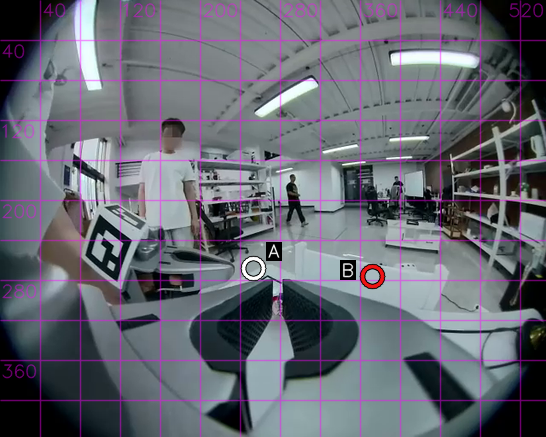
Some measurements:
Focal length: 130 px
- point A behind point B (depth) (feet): 5.2
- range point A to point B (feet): 5.9
